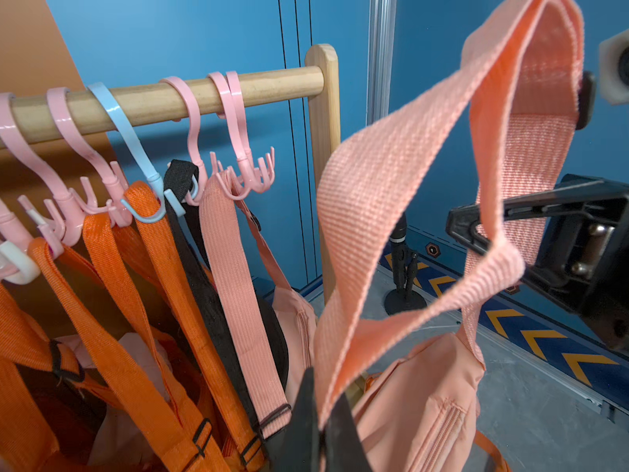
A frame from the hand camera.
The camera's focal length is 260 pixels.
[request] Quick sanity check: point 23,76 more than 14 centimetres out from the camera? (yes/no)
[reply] Yes
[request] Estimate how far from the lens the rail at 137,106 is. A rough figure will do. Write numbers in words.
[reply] Twenty-one centimetres
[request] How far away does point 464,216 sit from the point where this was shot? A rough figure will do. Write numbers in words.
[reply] Seventeen centimetres
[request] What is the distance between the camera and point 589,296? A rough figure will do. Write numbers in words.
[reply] Fourteen centimetres
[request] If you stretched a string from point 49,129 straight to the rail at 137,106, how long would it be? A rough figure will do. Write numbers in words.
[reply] Six centimetres
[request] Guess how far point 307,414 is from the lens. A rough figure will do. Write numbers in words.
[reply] Seven centimetres
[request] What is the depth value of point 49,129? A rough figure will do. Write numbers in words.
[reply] Nineteen centimetres
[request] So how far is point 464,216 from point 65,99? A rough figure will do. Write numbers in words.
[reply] Twenty-eight centimetres
